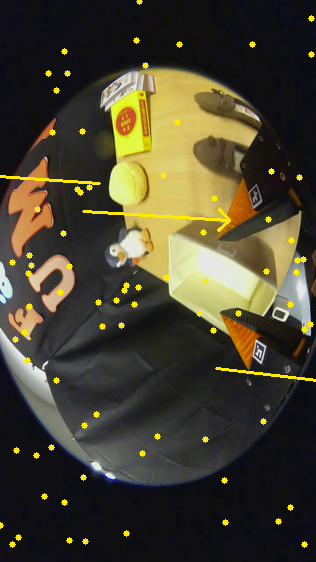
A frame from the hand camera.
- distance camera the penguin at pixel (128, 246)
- 588 mm
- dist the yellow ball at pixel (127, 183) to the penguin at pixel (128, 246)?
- 271 mm
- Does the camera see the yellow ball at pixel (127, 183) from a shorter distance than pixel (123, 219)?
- yes
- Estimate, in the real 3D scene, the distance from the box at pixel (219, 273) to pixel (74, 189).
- 771 mm
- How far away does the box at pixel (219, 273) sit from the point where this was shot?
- 443 mm
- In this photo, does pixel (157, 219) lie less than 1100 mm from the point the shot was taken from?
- yes
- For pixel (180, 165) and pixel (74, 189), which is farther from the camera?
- pixel (74, 189)
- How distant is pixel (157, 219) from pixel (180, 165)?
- 241 mm
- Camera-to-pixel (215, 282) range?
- 452 mm
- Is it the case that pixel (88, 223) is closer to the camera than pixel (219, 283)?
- no
